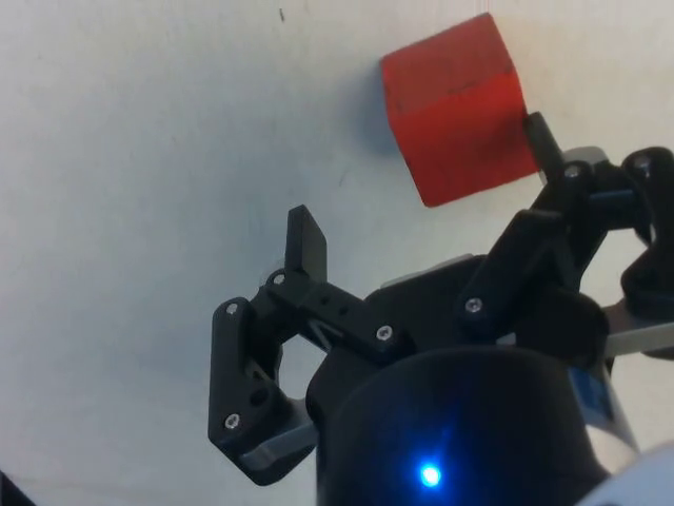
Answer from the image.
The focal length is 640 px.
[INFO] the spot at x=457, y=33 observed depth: 26.0 cm
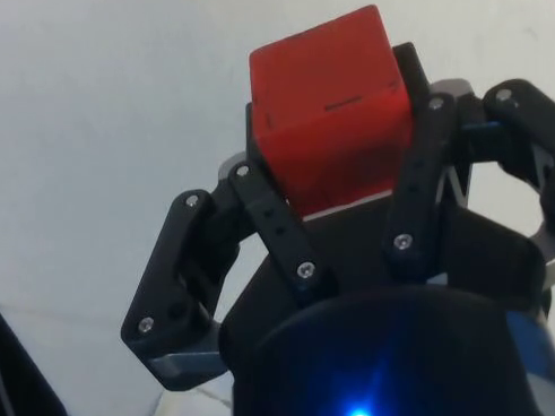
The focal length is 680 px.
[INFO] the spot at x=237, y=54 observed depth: 53.4 cm
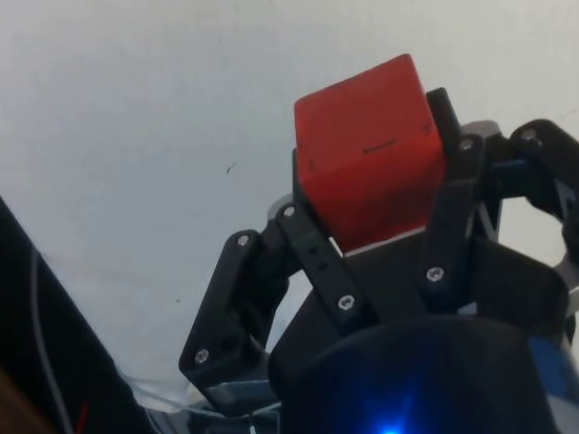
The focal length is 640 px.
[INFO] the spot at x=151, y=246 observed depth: 68.3 cm
